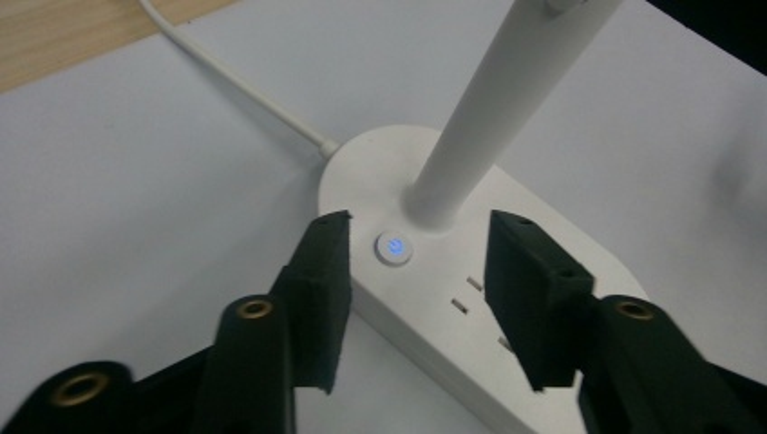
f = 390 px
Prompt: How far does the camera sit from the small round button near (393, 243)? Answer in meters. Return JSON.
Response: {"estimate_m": 0.166}

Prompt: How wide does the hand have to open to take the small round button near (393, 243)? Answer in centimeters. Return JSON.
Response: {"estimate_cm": 1.6}

